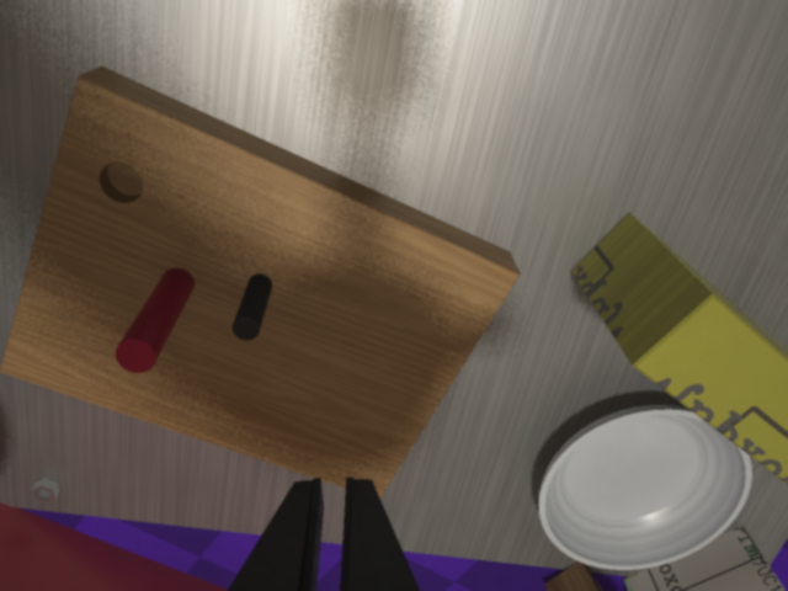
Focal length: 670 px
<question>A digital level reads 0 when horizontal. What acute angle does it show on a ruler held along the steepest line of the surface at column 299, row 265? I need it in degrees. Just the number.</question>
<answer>0</answer>
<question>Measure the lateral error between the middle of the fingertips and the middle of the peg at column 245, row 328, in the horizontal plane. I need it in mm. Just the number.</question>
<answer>37</answer>
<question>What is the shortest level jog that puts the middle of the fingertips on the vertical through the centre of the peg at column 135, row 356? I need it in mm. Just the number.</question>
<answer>64</answer>
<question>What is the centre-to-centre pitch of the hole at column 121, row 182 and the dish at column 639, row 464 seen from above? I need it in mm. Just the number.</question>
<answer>249</answer>
